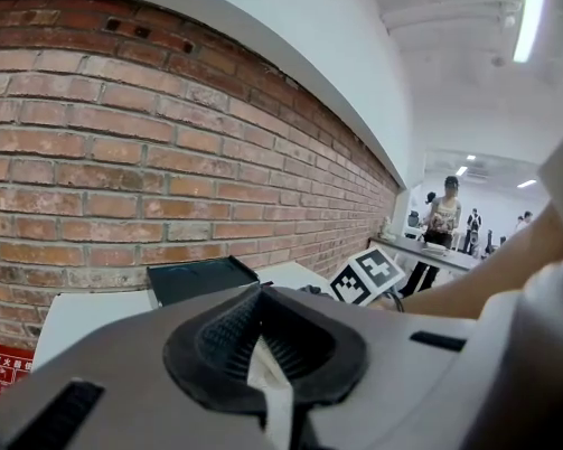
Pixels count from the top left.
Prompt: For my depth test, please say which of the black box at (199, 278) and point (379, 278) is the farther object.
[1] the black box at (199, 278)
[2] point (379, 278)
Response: [1] the black box at (199, 278)

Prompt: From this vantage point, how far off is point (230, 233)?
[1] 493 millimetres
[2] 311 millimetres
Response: [1] 493 millimetres

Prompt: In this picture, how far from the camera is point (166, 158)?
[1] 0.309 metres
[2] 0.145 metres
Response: [1] 0.309 metres

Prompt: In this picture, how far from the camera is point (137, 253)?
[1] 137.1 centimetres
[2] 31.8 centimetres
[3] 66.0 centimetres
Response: [2] 31.8 centimetres

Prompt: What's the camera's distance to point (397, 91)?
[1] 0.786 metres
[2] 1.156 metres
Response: [2] 1.156 metres

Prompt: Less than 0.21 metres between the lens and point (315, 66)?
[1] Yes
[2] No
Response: [2] No

